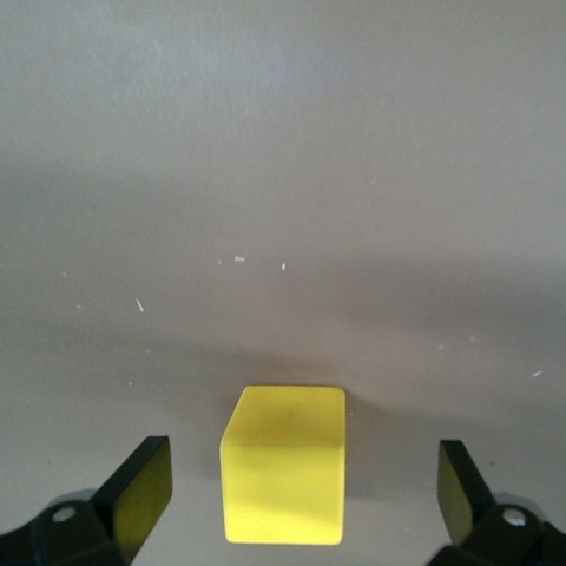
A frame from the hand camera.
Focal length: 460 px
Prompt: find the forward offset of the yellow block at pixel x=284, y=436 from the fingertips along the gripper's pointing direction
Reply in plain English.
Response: The approach depth from the fingertips to the yellow block at pixel x=284, y=436 is about 0.017 m.

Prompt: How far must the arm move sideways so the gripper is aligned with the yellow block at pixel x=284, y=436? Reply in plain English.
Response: Laterally, the yellow block at pixel x=284, y=436 lies away from the gripper tips by 0.011 m to the left.

